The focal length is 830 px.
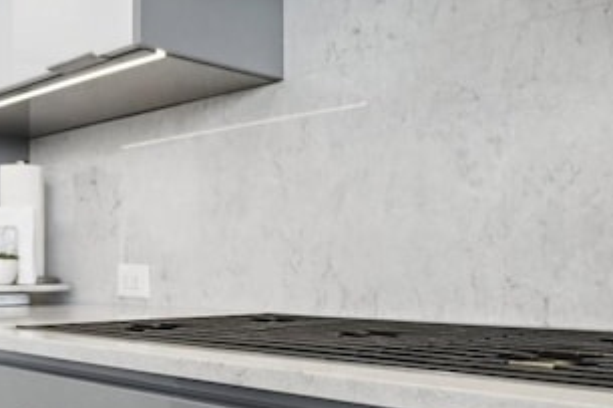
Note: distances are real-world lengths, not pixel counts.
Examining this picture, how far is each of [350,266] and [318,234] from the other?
10 cm

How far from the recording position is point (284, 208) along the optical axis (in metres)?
1.70

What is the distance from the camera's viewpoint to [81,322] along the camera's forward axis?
1.42 metres

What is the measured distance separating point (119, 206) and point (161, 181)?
18cm

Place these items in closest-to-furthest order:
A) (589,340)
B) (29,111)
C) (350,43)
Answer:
(589,340), (350,43), (29,111)

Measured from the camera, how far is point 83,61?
1.62 meters

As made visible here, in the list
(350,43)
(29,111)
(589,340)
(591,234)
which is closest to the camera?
(589,340)

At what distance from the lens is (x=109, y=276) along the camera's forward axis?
2.13 metres

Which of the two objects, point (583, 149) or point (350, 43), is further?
point (350, 43)

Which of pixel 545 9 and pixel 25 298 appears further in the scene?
pixel 25 298

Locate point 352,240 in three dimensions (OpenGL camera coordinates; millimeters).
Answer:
(87, -70, -1577)

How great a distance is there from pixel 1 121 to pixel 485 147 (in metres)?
1.40

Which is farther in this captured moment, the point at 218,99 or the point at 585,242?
the point at 218,99

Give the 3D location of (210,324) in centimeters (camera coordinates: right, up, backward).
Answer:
(-16, -20, -135)

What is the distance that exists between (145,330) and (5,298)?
1039mm

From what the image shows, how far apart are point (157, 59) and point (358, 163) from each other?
1.40 feet

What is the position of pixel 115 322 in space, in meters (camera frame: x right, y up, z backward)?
(-0.32, -0.20, -1.39)

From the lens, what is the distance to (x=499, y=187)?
53.8 inches

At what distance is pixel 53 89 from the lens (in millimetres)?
1849

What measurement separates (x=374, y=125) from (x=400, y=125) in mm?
62

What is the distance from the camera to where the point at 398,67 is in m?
1.53

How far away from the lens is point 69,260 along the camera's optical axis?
7.46ft

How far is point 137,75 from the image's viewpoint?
1.70 m
